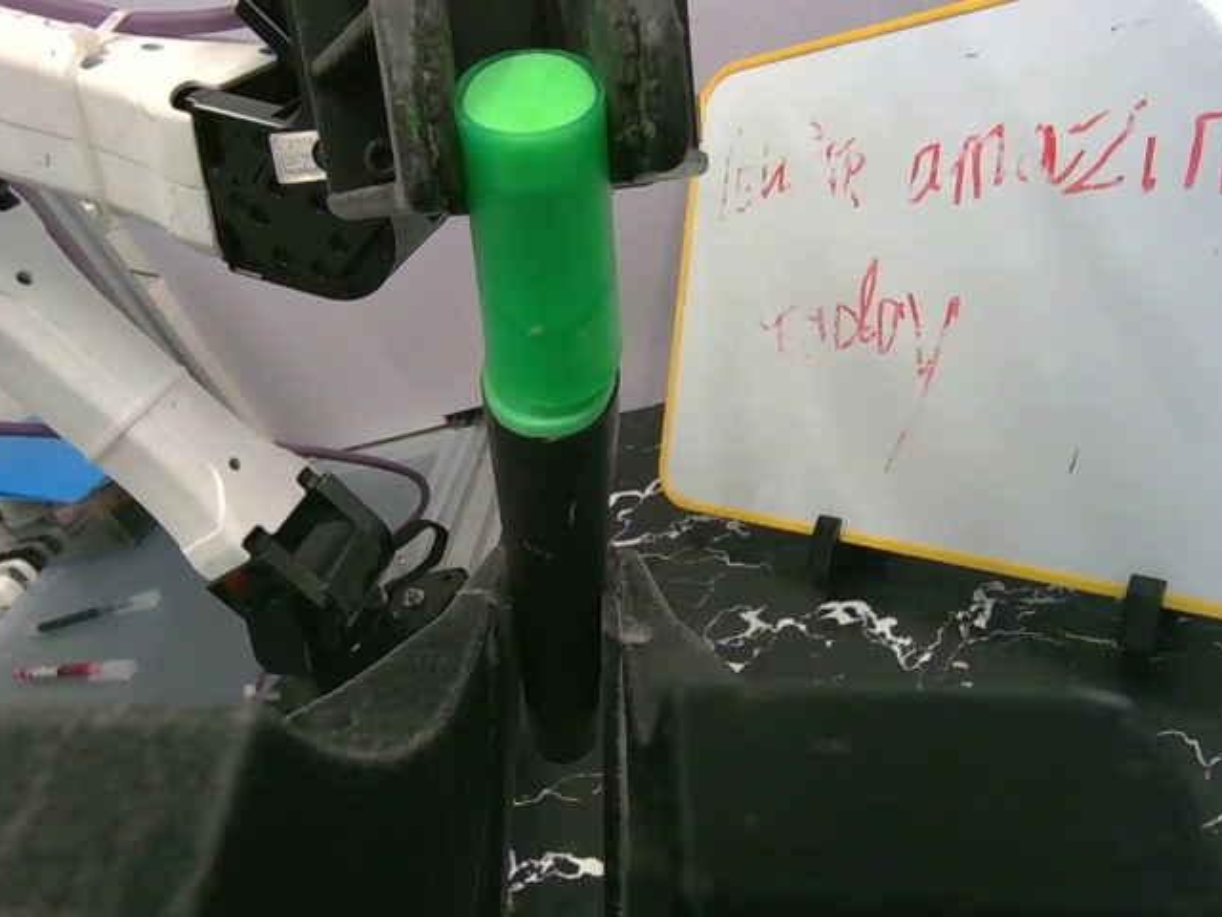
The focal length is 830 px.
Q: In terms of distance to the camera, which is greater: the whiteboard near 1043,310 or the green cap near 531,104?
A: the whiteboard
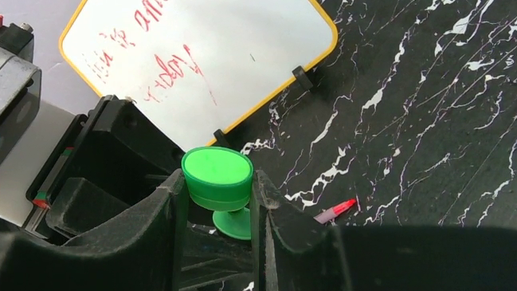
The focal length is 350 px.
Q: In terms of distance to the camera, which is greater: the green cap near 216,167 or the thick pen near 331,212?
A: the thick pen
